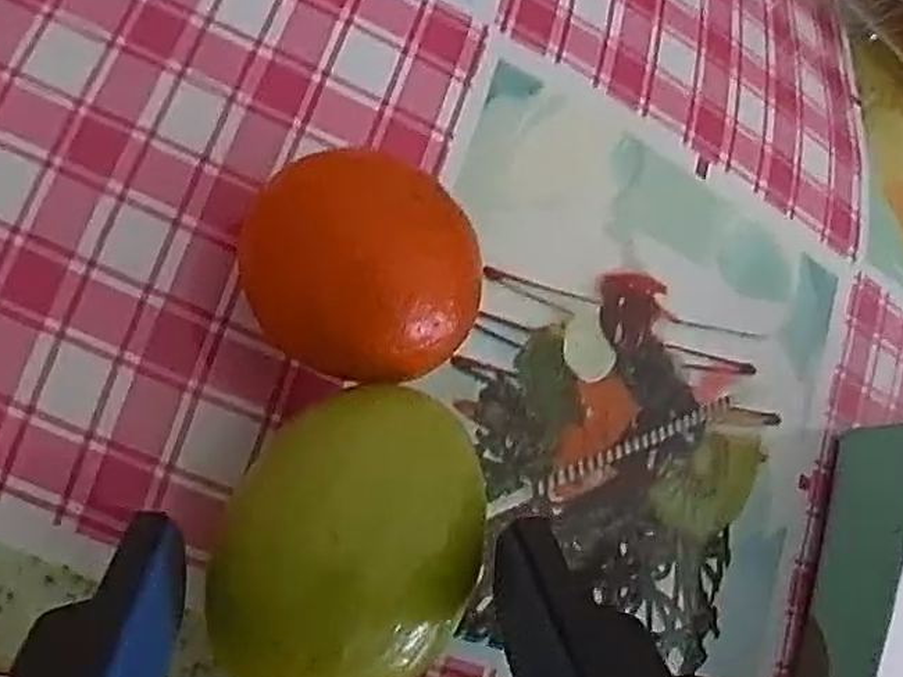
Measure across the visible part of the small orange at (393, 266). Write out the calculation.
True size ≈ 3.8 cm
Opposite edges: (238, 266), (482, 266)
Size in pixels = 482 - 238 = 244 px
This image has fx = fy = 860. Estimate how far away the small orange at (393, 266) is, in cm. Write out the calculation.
Distance from the camera = focal length * true size / size in pixels = 860 * 3.8 / 244 = 13.4 cm
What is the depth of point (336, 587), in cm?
10.7
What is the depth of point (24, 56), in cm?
14.1
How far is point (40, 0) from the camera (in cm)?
14.4
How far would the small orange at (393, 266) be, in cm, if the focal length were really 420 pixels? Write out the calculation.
Distance from the camera = focal length * true size / size in pixels = 420 * 3.8 / 244 = 6.5 cm
